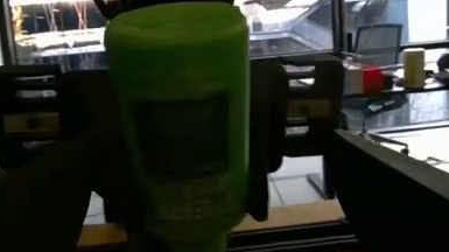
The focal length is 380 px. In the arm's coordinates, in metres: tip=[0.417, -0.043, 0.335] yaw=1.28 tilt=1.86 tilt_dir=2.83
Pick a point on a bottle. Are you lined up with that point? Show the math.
Bottle: at (181, 121)
Going straight down, the gripper lands at: (219, 142)
Error right in the picture ≈ -0.010 m
Error up in the picture ≈ -0.004 m
Picture right, in the arm's axes = (cos(yaw), sin(yaw)) = (cos(1.28), sin(1.28)) = (0.287, 0.958)
Picture up, in the arm's axes = (-sin(yaw), cos(yaw)) = (-0.958, 0.287)
Move = error right * picture right + error up * picture up = -0.010 * (0.287, 0.958) + (-0.004) * (-0.958, 0.287) = (0.001, -0.011) m
Goal = tip + move = (0.417, -0.043) + (0.001, -0.011) = (0.418, -0.054) m
Distance to move = sqrt(0.001^2 + (-0.011)^2) = 0.011 m
Lined up (within 0.02 m)? 0.011 < 0.02, so yes
